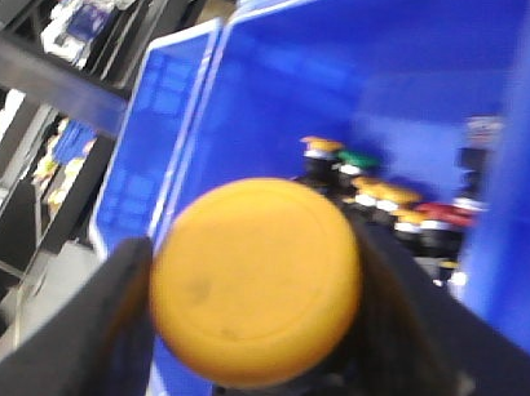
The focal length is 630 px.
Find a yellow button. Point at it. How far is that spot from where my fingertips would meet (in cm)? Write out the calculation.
Where the fingertips would meet: at (256, 279), depth ≈ 11.7 cm
Yellow button: at (257, 281), depth ≈ 10.6 cm
Forward = object depth - fingertip depth = 10.6 - 11.7 = -1.1 cm
Right of the fingertips ≈ 0.0 cm
Down from the fingertips ≈ -0.3 cm
Straight-line distance = √(forward² + right² + down²) = √((-1.1)² + 0.0² + (-0.3)²) = 1.1 cm
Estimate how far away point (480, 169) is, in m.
0.426
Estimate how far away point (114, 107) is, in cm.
110.1
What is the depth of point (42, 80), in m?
1.064
